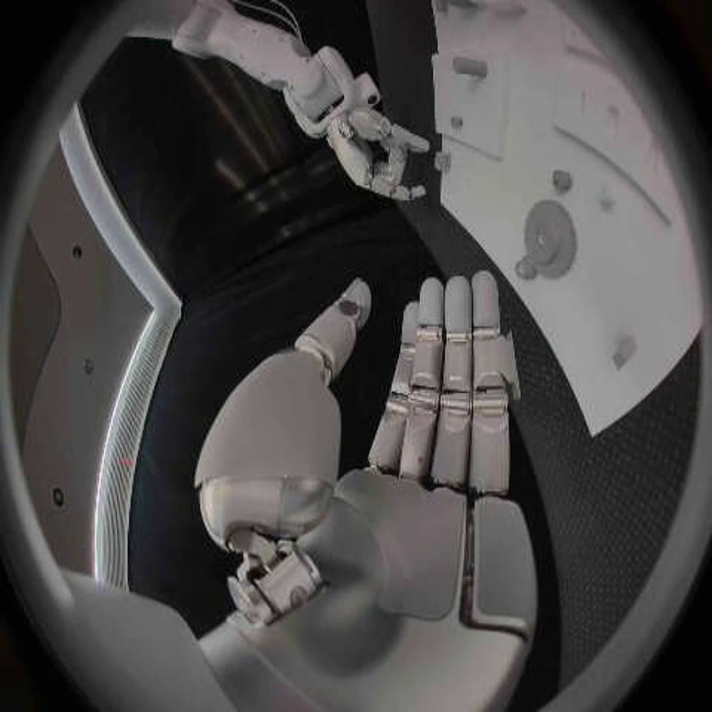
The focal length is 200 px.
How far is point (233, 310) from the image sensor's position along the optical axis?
3.563ft

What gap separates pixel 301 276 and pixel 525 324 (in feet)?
3.557

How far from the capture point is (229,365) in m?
0.880

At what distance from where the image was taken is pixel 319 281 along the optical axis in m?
1.036

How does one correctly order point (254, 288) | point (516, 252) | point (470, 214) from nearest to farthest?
point (516, 252) → point (470, 214) → point (254, 288)

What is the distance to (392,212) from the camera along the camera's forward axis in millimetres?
1261

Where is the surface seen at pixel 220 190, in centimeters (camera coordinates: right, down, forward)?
(-82.5, -78.6, 88.1)

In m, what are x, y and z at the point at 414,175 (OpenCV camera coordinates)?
(0.141, -0.367, 0.428)

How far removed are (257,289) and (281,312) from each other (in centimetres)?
31.1

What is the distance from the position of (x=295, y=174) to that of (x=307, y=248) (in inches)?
15.44

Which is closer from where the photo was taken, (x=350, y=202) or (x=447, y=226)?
(x=447, y=226)

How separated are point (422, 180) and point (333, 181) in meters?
0.954

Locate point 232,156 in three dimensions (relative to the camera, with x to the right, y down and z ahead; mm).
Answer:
(-710, -893, 787)

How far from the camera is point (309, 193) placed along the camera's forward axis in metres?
1.116

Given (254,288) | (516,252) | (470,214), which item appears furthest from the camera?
(254,288)

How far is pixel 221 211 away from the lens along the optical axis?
96.9 centimetres

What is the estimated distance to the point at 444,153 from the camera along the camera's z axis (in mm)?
260

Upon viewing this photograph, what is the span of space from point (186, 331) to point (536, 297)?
170.0cm

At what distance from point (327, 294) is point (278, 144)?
777 mm

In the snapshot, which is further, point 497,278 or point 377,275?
point 377,275

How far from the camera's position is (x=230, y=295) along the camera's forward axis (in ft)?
3.863

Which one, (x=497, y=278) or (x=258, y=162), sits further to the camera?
(x=258, y=162)

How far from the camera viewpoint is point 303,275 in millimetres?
1095
